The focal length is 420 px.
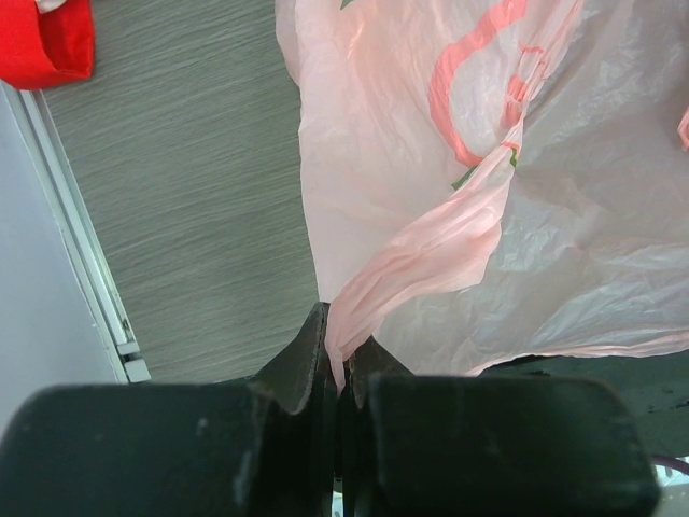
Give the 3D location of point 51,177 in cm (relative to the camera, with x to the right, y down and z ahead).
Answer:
(-26.2, -7.5, 37.2)

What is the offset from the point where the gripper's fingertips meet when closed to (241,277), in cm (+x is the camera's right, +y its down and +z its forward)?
(-8.3, -0.4, 20.3)

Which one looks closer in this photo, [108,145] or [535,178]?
[535,178]

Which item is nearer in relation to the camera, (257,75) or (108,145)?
(257,75)

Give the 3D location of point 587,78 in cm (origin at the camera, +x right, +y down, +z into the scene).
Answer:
(16.7, -12.6, 28.9)

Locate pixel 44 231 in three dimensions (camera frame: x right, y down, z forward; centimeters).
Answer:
(-27.9, -2.8, 38.7)

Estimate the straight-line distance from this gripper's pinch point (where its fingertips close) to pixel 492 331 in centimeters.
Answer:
10.0

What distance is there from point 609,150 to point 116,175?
1.236ft

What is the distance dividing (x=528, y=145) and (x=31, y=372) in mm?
443

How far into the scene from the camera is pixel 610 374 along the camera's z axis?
12.91 inches

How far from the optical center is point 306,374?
0.09 meters

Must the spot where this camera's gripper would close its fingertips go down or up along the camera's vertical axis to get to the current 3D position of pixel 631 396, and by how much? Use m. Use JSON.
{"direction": "down", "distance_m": 0.089}

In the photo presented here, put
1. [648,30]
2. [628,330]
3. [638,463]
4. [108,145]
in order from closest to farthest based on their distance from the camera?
1. [638,463]
2. [628,330]
3. [648,30]
4. [108,145]

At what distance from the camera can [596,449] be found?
0.03 m

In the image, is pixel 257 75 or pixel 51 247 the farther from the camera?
pixel 51 247

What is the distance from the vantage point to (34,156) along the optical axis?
37.7cm

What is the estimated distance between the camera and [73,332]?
0.40m

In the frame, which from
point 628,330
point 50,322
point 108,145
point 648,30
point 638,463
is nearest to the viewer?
point 638,463

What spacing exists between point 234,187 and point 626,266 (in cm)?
27.1

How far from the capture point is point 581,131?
0.965 ft

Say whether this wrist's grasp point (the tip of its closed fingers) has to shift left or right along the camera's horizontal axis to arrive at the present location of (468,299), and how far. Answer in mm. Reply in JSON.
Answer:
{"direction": "right", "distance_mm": 67}

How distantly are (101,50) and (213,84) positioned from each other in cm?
9.7

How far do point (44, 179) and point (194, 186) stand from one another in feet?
0.50

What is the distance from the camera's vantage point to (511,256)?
0.746 ft

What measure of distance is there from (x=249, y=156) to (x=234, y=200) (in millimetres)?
37

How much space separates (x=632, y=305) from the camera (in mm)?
195

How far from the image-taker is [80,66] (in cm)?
32.7
